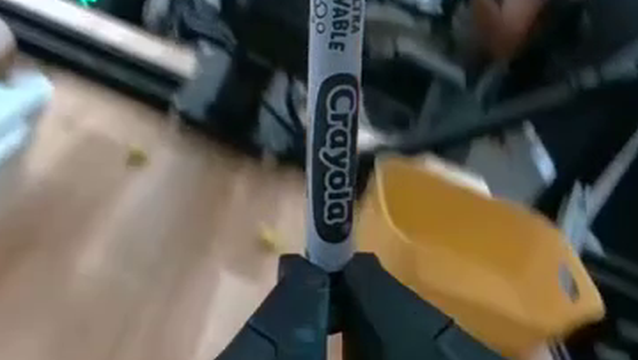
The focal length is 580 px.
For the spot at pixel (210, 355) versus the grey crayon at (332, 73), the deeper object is the spot at pixel (210, 355).
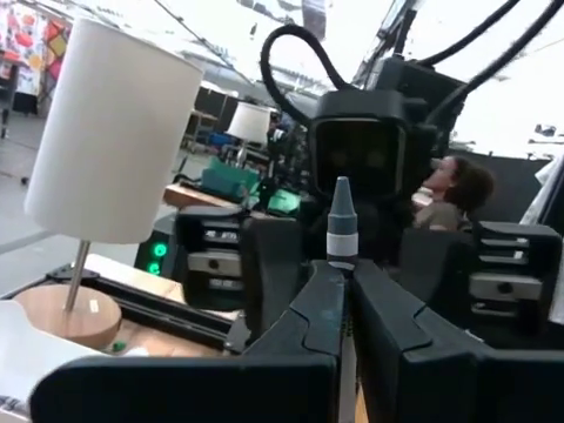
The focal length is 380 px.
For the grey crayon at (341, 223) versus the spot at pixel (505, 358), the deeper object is the grey crayon at (341, 223).
